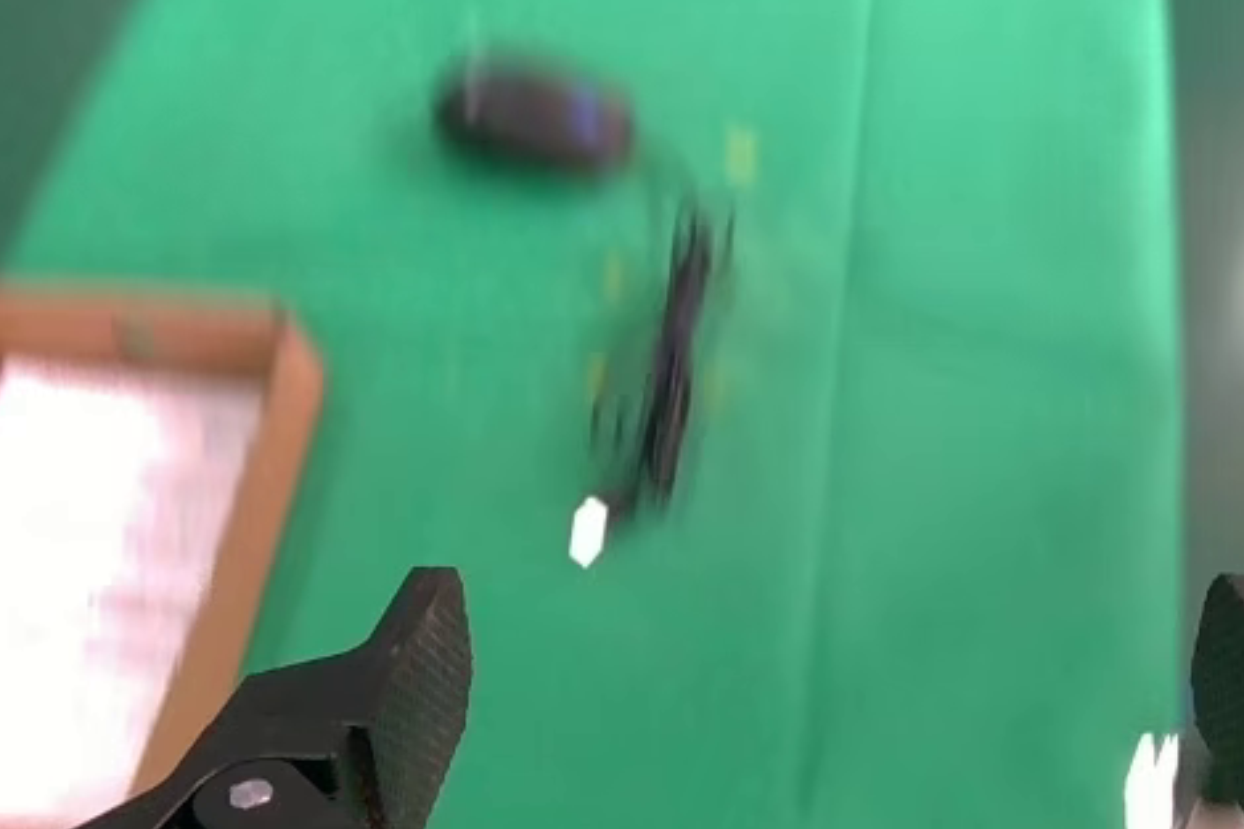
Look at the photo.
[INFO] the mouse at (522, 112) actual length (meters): 0.098
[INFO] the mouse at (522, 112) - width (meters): 0.050
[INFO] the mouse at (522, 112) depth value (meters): 0.558
